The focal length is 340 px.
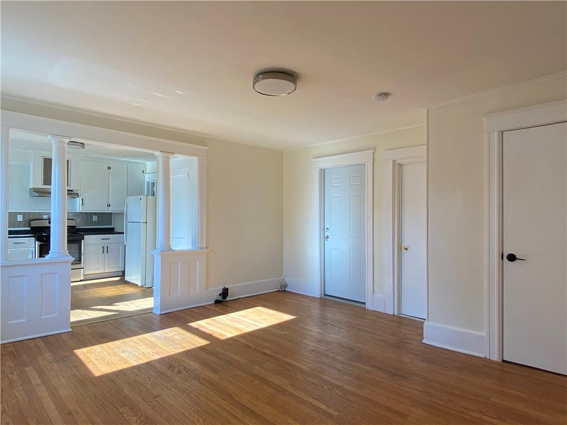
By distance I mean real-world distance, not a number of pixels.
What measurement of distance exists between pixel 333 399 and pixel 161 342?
6.25ft

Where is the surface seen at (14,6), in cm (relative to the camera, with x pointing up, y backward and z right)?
(114, -189, -148)

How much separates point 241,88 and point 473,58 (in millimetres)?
1858

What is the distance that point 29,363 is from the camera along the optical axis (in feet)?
9.61

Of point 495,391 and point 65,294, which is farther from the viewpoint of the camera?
point 65,294

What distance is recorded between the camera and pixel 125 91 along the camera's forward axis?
3.16m

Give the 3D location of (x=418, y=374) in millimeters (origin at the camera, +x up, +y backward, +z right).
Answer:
(-1319, -2773, 1094)

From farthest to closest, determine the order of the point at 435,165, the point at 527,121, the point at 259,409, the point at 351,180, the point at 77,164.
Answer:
the point at 77,164, the point at 351,180, the point at 435,165, the point at 527,121, the point at 259,409

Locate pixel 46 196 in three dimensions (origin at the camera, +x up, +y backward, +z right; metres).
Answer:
(0.30, -6.35, -4.40)

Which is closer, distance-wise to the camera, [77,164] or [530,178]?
[530,178]

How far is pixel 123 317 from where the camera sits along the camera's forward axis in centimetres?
427

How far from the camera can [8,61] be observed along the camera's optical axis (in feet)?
8.44

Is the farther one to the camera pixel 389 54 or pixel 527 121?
pixel 527 121

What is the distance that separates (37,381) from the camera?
8.64 feet

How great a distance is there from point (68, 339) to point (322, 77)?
3.56 metres

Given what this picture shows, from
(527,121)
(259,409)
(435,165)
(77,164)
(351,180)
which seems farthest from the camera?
(77,164)

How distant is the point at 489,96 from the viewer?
3.14 meters

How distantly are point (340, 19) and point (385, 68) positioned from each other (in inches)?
32.4

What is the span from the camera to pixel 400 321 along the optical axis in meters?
4.19

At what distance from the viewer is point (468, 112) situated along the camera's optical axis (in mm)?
3266

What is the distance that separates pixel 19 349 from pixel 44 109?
2.41 metres

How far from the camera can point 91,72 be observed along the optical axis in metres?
2.76

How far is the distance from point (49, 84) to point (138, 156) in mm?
3776
